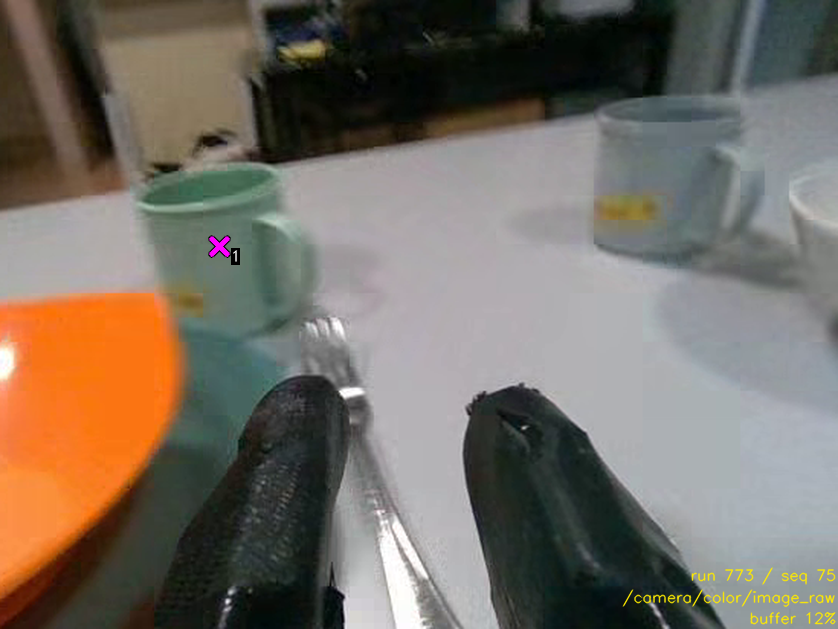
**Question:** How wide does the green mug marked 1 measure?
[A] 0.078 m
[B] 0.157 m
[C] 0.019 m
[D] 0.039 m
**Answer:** [A] 0.078 m

